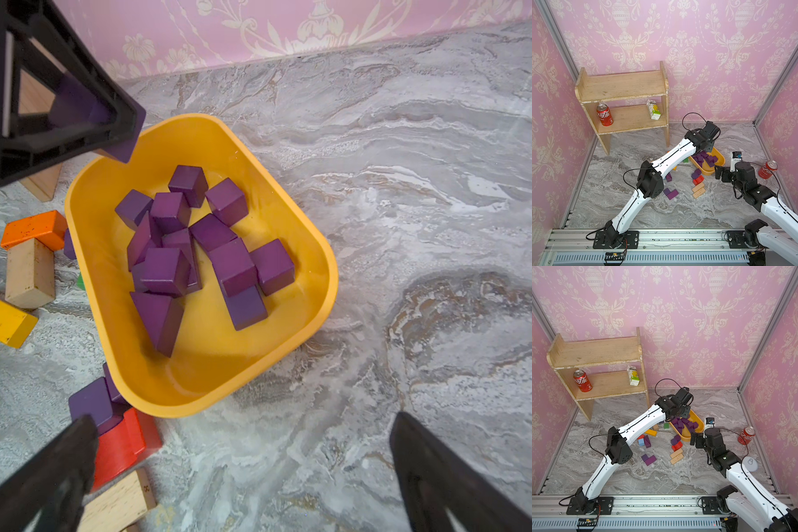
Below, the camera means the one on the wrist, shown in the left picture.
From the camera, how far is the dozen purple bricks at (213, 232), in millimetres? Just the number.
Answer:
278
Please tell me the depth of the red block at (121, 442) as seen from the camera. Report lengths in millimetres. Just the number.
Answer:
209
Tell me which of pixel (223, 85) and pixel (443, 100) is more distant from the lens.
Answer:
pixel (223, 85)
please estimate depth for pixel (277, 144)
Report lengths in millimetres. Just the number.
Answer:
353
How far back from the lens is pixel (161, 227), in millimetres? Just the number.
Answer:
286
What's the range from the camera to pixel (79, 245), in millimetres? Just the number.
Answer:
227
